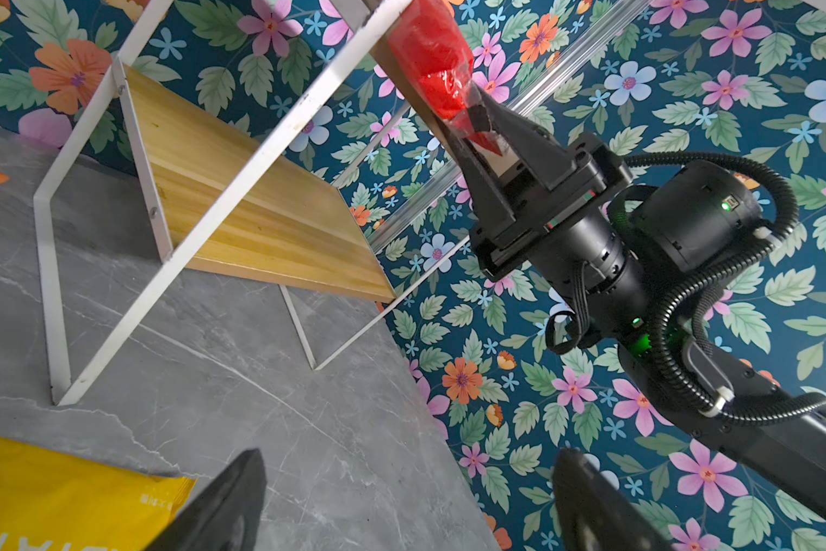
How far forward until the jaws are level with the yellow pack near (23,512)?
6.6 centimetres

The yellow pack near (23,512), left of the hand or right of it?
left

